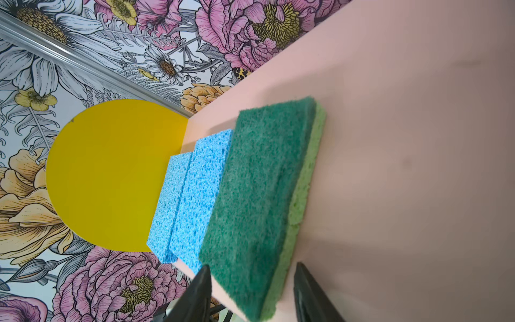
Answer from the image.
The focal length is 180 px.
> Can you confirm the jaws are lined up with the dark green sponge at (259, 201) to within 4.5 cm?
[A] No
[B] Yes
B
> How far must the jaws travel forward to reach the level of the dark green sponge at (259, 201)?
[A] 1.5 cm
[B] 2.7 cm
B
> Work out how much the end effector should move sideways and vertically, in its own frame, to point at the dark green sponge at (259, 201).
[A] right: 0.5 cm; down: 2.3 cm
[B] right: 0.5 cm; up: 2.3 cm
B
